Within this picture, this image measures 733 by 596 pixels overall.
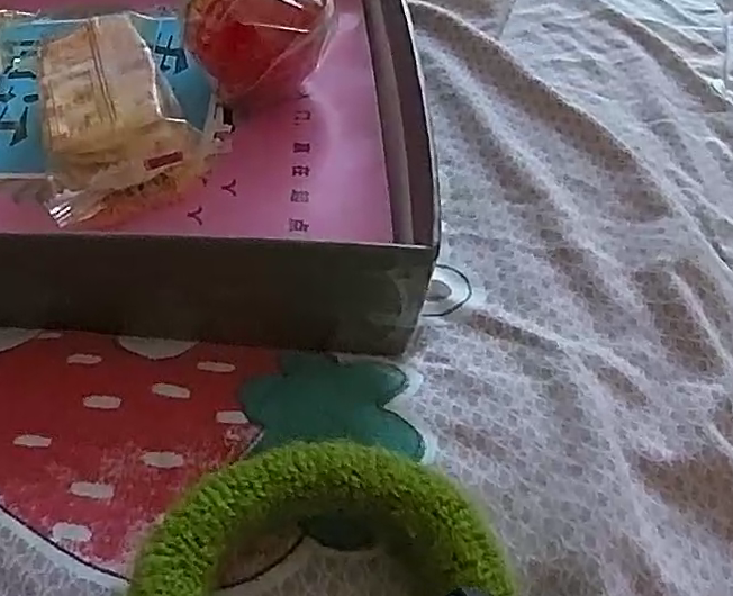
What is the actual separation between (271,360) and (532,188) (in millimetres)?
114

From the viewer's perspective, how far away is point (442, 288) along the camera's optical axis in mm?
198

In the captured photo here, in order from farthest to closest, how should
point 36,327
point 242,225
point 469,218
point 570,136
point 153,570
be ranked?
point 570,136, point 469,218, point 242,225, point 36,327, point 153,570

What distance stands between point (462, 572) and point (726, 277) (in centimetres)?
15.4

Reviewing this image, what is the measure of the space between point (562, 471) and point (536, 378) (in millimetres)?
28

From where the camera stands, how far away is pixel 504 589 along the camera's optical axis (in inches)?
4.68

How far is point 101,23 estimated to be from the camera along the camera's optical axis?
0.727 ft

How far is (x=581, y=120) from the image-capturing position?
10.10 inches

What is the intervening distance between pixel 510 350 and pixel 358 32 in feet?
0.549

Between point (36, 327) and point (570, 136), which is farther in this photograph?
point (570, 136)

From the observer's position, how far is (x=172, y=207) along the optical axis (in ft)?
0.656

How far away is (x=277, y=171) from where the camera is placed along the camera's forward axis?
0.708ft

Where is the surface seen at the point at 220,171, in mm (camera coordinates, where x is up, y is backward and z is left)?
(40, -213, 44)

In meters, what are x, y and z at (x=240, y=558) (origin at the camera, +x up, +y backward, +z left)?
(-0.053, -0.133, 0.025)

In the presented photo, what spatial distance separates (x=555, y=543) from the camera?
14.3 centimetres

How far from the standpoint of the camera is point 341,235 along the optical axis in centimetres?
19.8

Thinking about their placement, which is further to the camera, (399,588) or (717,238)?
(717,238)

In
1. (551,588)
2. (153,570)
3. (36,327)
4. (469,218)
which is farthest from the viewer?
(469,218)

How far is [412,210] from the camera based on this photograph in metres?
0.188

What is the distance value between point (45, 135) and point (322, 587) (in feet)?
0.481

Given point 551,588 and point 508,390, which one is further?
point 508,390

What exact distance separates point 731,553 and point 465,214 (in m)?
0.129

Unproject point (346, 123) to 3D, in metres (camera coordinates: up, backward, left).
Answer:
(0.061, -0.237, 0.005)
